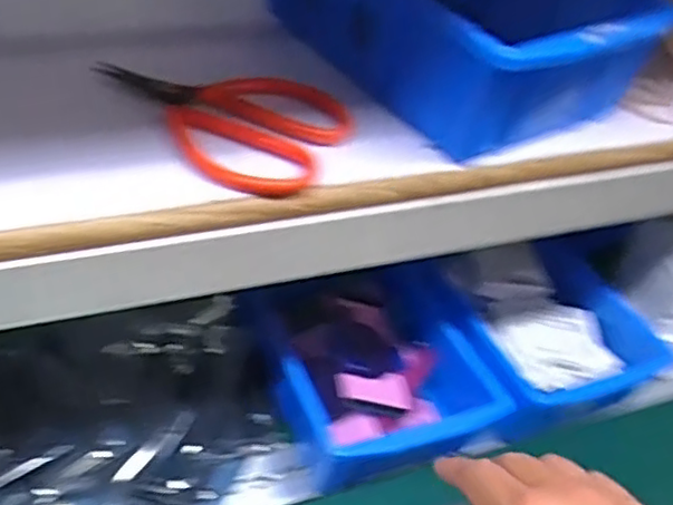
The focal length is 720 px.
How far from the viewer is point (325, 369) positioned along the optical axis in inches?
19.49

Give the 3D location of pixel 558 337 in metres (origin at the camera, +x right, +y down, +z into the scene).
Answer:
(0.171, 0.068, 0.588)

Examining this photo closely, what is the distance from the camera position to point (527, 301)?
23.42 inches

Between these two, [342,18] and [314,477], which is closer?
[342,18]

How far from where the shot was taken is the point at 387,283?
54.8 centimetres

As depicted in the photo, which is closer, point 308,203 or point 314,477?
point 308,203

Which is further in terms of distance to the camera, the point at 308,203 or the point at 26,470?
the point at 26,470

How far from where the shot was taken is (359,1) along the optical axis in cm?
38.7

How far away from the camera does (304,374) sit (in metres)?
0.460

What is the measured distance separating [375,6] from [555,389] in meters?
0.307

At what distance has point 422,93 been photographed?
375 mm

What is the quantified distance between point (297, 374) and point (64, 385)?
15.7cm

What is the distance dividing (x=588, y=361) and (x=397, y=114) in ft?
0.958

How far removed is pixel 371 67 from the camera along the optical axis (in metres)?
0.394

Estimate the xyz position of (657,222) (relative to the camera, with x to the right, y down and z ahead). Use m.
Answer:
(0.237, -0.020, 0.582)

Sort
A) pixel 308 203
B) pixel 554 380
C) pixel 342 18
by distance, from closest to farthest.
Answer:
pixel 308 203 < pixel 342 18 < pixel 554 380

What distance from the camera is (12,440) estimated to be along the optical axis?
1.373ft

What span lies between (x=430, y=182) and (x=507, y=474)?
14.7 centimetres

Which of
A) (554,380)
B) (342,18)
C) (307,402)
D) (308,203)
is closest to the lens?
(308,203)

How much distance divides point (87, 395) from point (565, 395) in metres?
0.343

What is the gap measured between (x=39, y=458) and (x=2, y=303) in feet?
0.612

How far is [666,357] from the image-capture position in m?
0.564

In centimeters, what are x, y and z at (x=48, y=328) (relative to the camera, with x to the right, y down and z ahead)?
(-20.3, 5.3, 48.2)
